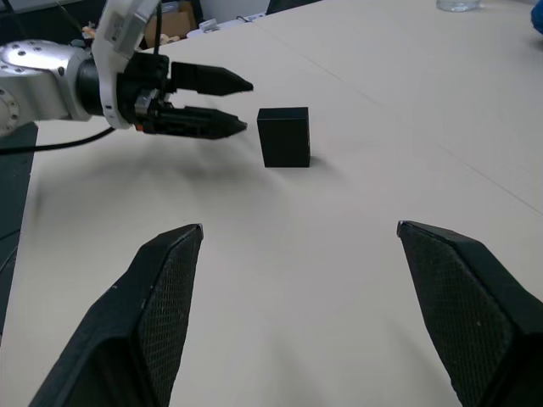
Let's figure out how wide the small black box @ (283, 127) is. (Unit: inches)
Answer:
1.7 in
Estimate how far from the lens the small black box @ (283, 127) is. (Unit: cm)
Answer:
29.5 cm
